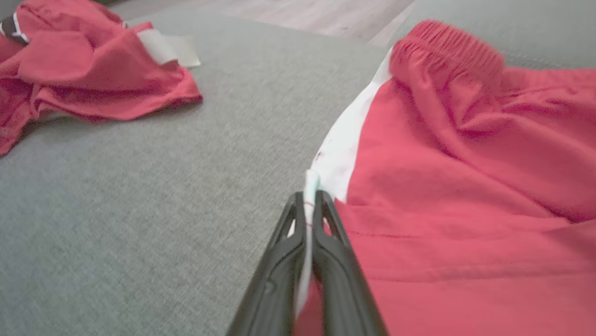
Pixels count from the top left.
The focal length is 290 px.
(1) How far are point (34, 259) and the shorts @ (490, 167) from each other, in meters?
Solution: 0.232 meters.
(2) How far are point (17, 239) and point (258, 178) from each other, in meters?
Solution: 0.133 meters.
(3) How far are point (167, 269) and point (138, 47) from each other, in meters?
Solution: 0.167 meters.
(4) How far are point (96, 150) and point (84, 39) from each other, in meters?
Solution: 0.112 meters.
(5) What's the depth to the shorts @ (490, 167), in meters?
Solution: 0.137 meters.
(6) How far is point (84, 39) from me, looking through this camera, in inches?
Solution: 9.3 inches.
